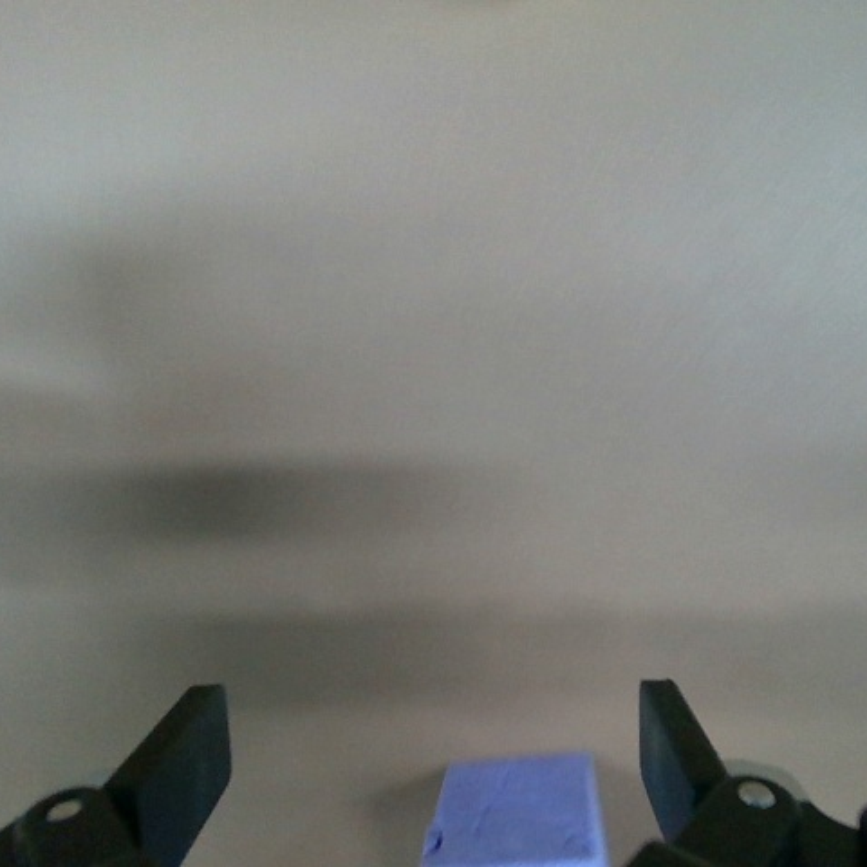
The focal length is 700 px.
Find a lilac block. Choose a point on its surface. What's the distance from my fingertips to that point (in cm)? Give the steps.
Where the fingertips would meet: pixel (436, 690), depth ≈ 16.4 cm
Lilac block: pixel (524, 811), depth ≈ 24.5 cm
Forward = object depth - fingertip depth = 24.5 - 16.4 = 8.1 cm
Right of the fingertips ≈ 2.6 cm
Down from the fingertips ≈ 7.3 cm
Straight-line distance = √(forward² + right² + down²) = √(8.1² + 2.6² + 7.3²) = 11.2 cm
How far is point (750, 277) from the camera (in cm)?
25.4
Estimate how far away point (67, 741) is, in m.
0.310
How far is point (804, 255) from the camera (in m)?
0.251
